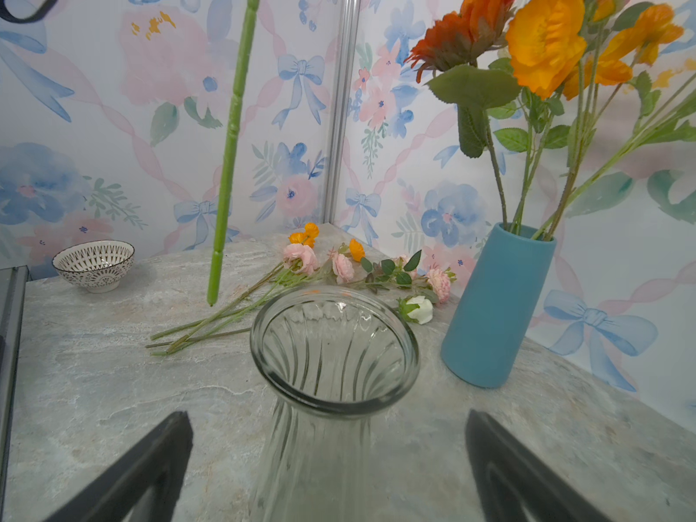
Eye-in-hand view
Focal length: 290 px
<question>Could you check which is nearer to the camera, point column 537, row 498 or point column 171, row 22?</question>
<answer>point column 537, row 498</answer>
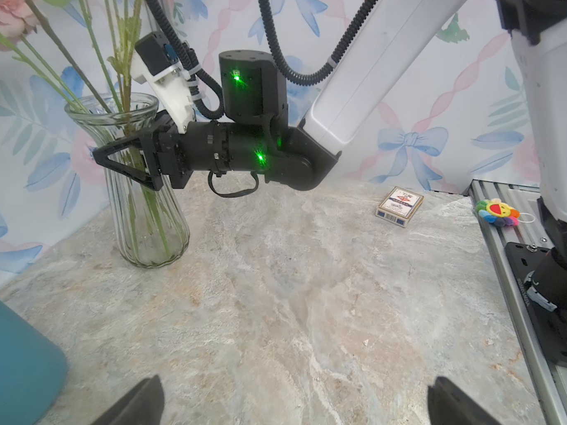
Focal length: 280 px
<question>Could you check which is nearer to the camera, point column 294, row 261 or point column 150, row 314?</question>
<answer>point column 150, row 314</answer>
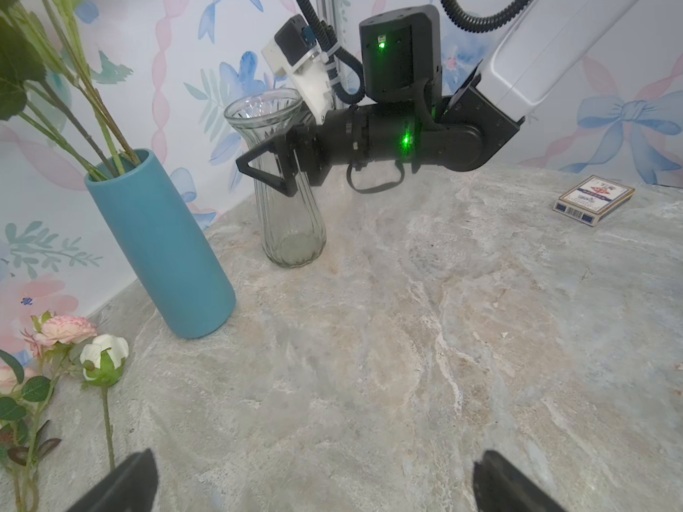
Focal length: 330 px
<question>Could you check which is nearer to the camera, point column 558, row 457 or point column 469, row 305?</question>
<answer>point column 558, row 457</answer>
